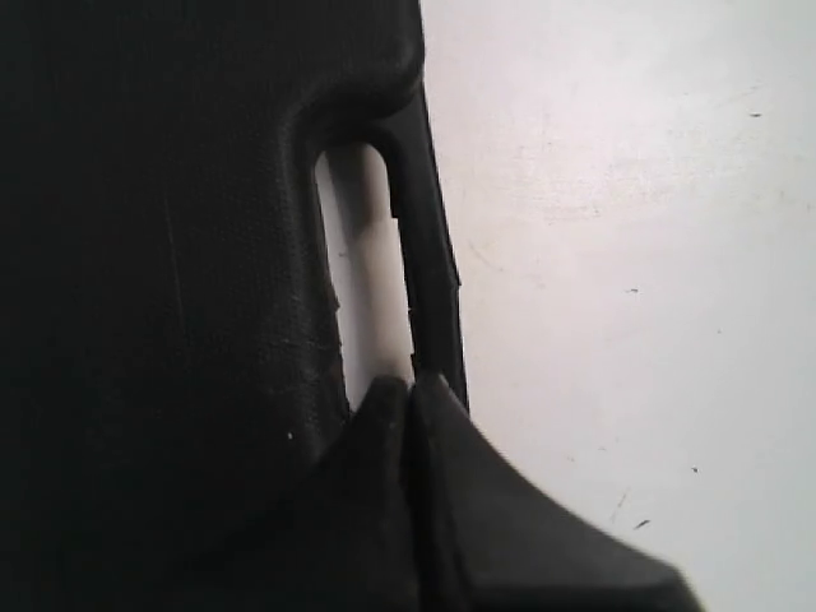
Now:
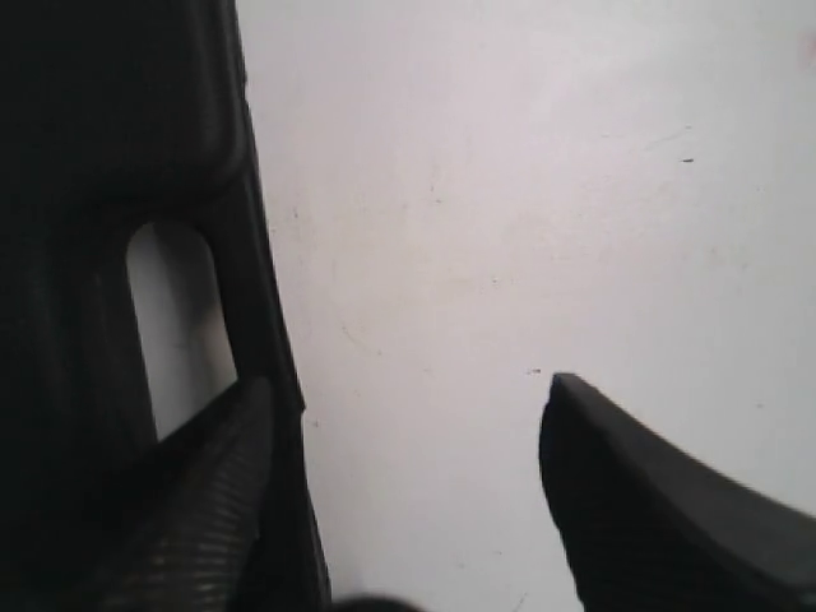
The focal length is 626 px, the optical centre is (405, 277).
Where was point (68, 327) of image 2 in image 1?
[303, 192]
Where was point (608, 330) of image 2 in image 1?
[694, 258]
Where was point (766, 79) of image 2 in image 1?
out of view
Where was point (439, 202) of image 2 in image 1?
[549, 144]
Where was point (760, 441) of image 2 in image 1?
out of view
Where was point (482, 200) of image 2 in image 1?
[585, 144]
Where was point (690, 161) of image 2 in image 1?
[758, 116]
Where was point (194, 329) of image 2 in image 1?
[354, 242]
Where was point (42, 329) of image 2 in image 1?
[288, 190]
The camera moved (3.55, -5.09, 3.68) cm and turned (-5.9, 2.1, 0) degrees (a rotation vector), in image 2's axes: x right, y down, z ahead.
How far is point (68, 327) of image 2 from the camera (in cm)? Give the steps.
Match in image 1: (303, 192)
Lens distortion: small
Without the rotation = (303, 192) rotated by (5.9, -2.1, 0) degrees = (277, 124)
Parallax in x = 277 - 68 = 209 px
Pixels from centre = 277 - 405 = -128 px
Depth = (focal length × move right - pixels from centre × move ahead) / parallax = (626 × 3.55 - (-128) × 3.68) / 209 = (2222.3 - (-471.04)) / 209 = 2693.34 / 209 = 12.9 cm
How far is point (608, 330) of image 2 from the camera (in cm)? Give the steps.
Match in image 1: (694, 258)
Lens distortion: small
Without the rotation = (694, 258) rotated by (5.9, -2.1, 0) degrees = (669, 194)
Parallax in y = 194 - 330 = -136 px
Pixels from centre = 194 - 277 = -83 px
Depth = (focal length × move down - pixels from centre × move ahead) / parallax = (626 × (-5.09) - (-83) × 3.68) / (-136) = (-3186.34 - (-305.44)) / (-136) = -2880.9 / (-136) = 21.2 cm
